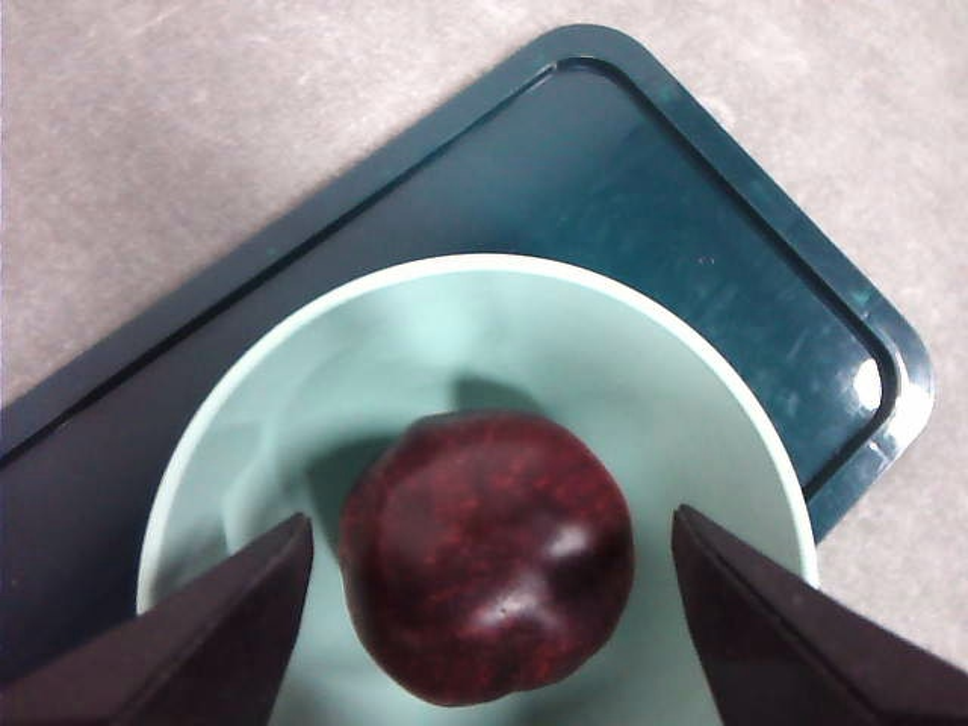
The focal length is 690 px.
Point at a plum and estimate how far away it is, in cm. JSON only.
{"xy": [487, 554], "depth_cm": 11.9}
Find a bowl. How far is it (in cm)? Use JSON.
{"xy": [713, 410], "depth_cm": 14.3}
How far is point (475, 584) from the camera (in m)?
0.117
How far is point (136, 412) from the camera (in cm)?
17.9
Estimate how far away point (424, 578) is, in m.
0.119
